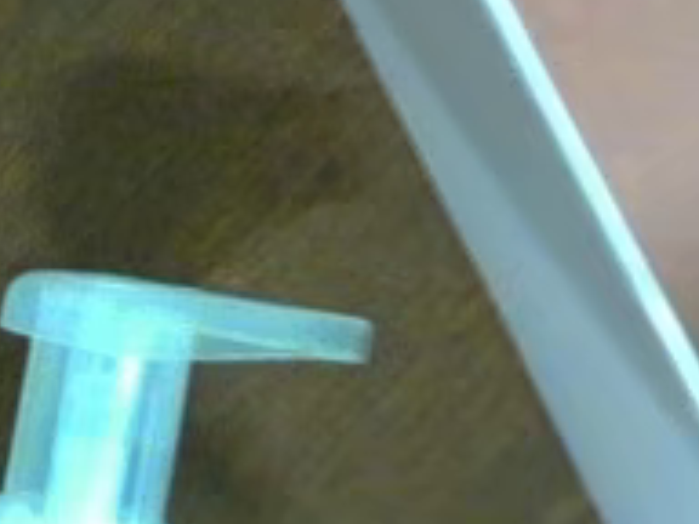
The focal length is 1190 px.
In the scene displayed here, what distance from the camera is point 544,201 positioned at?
0.456 ft

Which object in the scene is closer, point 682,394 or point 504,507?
point 682,394

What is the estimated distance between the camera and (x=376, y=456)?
0.211 meters

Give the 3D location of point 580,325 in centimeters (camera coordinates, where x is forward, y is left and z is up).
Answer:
(15.3, -2.6, -0.7)

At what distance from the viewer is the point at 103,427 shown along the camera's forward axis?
0.177m

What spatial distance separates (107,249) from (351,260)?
0.043 m

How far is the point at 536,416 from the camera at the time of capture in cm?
21.1

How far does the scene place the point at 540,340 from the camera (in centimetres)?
18.9

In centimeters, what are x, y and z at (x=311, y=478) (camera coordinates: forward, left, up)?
(21.0, 0.8, -3.7)

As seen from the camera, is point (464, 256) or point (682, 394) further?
point (464, 256)

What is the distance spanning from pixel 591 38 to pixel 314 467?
0.087m

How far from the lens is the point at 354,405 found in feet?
0.693

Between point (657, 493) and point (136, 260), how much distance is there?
96 mm

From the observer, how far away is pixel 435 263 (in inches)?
8.37

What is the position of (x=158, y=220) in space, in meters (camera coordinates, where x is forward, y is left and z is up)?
(0.212, 0.035, 0.008)

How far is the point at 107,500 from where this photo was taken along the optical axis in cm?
17.6

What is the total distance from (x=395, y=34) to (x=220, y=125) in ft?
0.138

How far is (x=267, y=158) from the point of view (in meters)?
0.213

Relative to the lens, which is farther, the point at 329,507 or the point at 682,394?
the point at 329,507

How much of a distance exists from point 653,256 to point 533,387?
29 millimetres

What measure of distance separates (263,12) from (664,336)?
118 mm
